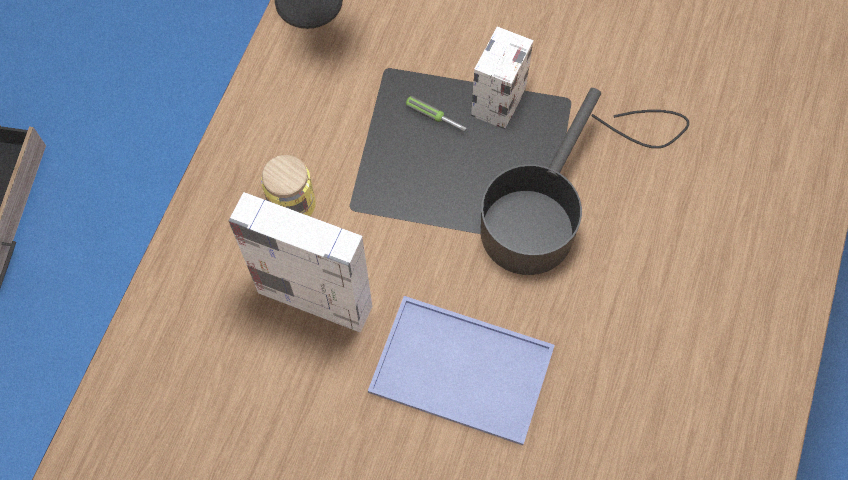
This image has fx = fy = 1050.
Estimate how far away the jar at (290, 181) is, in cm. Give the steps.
Physical span ≈ 9.1 cm
Opposite edges: (262, 171), (312, 190)
Span in the image = √((312 − 262)² + (190 − 171)²) = 53 px
Depth = focal length × physical span ÷ span in the image = 1050 × 9.1 ÷ 53 = 180.3 cm
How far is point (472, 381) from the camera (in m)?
1.752
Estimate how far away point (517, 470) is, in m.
1.695
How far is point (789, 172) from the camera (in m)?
1.911
